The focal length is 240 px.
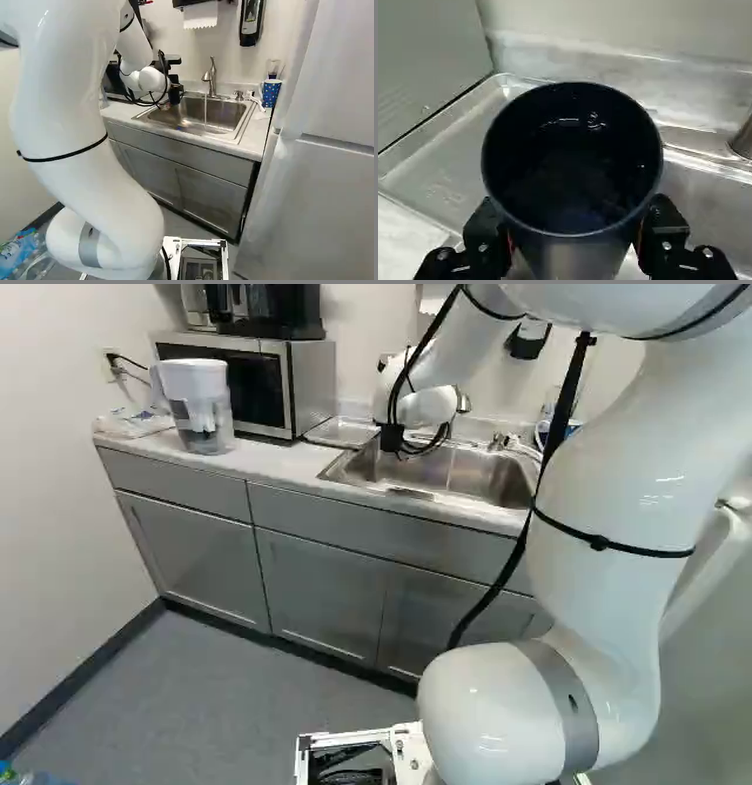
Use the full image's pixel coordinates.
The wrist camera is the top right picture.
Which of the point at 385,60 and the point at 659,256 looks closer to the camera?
the point at 659,256

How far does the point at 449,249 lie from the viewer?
4.89 inches

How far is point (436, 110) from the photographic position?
41.6 centimetres

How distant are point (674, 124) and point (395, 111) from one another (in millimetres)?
435

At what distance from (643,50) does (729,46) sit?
0.129m

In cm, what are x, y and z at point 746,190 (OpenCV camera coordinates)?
(25.0, 7.0, 32.1)

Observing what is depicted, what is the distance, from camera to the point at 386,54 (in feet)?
1.068

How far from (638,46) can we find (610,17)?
69mm

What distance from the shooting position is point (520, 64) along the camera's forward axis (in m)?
0.517

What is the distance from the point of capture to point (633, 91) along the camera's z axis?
44.5cm

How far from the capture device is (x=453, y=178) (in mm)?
338

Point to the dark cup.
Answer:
(577, 259)

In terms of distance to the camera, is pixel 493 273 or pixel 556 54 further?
pixel 556 54

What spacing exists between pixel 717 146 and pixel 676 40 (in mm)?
183

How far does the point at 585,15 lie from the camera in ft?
1.404

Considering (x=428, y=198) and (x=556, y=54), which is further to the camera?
(x=556, y=54)

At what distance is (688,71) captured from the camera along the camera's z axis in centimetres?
38.7

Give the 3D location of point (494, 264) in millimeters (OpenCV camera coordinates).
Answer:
(-34, 59, 115)
